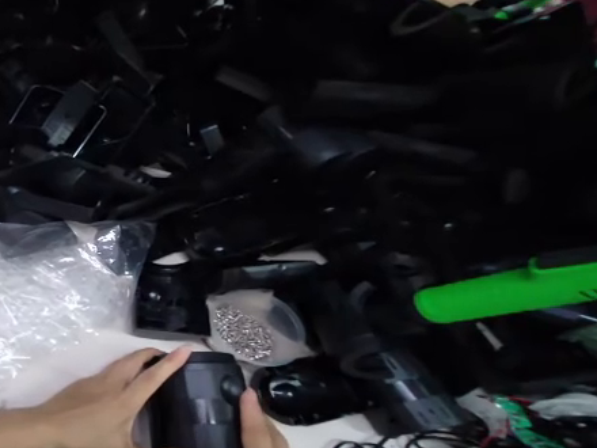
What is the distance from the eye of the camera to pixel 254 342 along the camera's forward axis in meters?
0.455

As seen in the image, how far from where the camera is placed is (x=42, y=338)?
0.311 meters

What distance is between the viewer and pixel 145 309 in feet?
1.355

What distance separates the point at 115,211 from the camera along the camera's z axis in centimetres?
41.5

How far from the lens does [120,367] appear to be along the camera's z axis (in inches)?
12.48

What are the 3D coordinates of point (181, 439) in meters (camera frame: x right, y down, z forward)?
(-0.063, 0.204, 0.293)

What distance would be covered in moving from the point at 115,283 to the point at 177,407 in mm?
160

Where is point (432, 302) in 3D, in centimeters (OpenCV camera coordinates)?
(9.1, 7.9, 40.6)

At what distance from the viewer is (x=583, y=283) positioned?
0.368m

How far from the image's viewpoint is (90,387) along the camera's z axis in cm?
29.1

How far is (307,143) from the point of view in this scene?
0.527m

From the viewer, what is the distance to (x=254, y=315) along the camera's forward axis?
49.3 centimetres

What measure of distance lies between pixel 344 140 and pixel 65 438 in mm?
447

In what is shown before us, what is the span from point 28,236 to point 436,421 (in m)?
0.437

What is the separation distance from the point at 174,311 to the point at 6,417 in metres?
0.219

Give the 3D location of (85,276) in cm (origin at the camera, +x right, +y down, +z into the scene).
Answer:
(-17.4, 5.5, 37.4)
